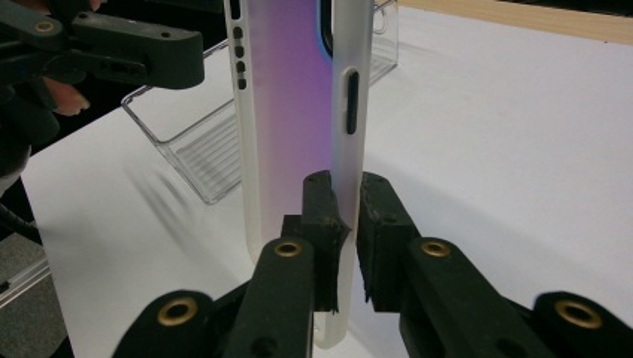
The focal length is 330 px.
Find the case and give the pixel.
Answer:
(291, 96)

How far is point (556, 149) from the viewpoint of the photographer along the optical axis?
0.790 ft

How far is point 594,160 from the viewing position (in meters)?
0.228

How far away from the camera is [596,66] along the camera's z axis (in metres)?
0.290

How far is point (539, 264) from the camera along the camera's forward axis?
0.624 feet

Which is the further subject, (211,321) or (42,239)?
(42,239)

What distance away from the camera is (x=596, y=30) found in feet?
1.151

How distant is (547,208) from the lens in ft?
0.696

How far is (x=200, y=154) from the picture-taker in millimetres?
319

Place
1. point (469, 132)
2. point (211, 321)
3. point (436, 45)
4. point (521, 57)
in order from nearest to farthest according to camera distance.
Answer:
point (211, 321) < point (469, 132) < point (521, 57) < point (436, 45)

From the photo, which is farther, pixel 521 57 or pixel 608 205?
pixel 521 57

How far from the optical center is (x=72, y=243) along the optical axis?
0.904 feet

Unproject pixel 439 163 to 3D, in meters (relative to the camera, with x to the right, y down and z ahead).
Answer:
(0.098, -0.013, 0.255)

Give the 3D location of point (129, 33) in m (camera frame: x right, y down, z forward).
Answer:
(-0.069, -0.054, 0.119)

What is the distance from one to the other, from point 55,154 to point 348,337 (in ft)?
1.278

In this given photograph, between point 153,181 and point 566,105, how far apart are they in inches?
14.64

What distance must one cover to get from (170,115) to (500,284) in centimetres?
36.0

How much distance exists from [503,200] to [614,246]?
2.42 inches
